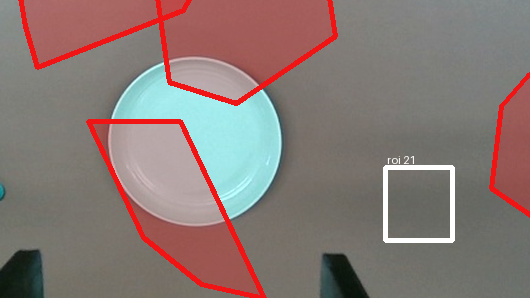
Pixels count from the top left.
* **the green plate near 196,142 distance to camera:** 562 millimetres
